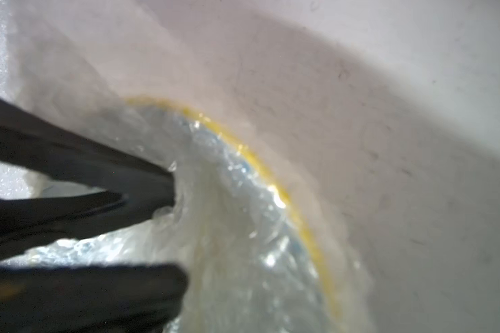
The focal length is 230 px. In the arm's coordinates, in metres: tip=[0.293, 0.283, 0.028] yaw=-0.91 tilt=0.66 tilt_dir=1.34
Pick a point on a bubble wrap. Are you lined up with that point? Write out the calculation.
Bubble wrap: pixel (290, 314)
Spot straight below the gripper: (254, 267)
Error right in the picture ~ 0.022 m
Error up in the picture ~ -0.006 m
Picture right, in the arm's axes = (cos(yaw), sin(yaw)) = (cos(-0.91), sin(-0.91)) = (0.614, -0.790)
Picture up, in the arm's axes = (-sin(yaw), cos(yaw)) = (0.790, 0.614)
Move = error right * picture right + error up * picture up = 0.022 * (0.614, -0.790) + (-0.006) * (0.790, 0.614) = (0.009, -0.021) m
Target = tip + move = (0.293, 0.283) + (0.009, -0.021) = (0.302, 0.262) m
Length of the move = sqrt(0.009**2 + (-0.021)**2) = 0.023 m
Lined up (within 0.02 m)? 0.023 >= 0.02, so no
